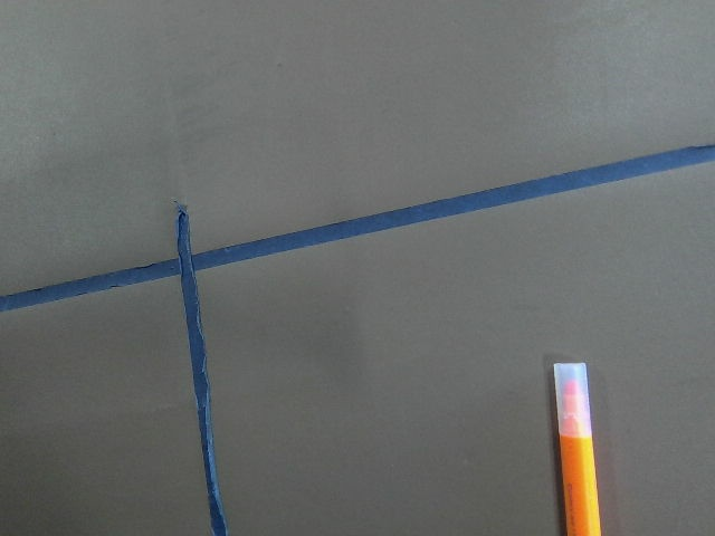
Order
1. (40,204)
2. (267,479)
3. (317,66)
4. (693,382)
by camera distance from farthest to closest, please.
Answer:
(40,204) > (317,66) > (267,479) > (693,382)

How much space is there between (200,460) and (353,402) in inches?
3.80

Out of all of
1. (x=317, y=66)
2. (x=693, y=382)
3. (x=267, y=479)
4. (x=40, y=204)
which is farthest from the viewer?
(x=40, y=204)

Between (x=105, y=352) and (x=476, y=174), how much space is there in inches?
9.75

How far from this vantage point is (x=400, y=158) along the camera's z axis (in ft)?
1.00

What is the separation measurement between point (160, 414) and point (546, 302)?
0.23 metres

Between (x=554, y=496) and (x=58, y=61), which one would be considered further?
(x=58, y=61)

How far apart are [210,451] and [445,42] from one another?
27.7 cm

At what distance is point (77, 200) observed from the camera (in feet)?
1.10

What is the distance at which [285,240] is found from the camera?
0.31 metres

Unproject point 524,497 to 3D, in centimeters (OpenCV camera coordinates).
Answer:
(8.7, 11.8, 27.1)

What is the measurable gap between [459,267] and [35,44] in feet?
1.07

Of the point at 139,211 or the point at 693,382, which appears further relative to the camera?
the point at 139,211

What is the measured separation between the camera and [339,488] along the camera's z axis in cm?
28.7

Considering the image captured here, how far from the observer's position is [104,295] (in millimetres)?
325

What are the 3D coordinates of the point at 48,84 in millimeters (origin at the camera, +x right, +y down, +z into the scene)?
(-210, -127, 351)

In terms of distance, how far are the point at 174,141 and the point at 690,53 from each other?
0.30 metres

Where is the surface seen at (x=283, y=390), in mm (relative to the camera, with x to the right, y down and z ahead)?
(-43, 69, 299)

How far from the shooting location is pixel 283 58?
324 mm

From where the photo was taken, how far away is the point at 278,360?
30.1cm

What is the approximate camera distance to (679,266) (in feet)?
0.89

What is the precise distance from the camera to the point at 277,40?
1.071 feet
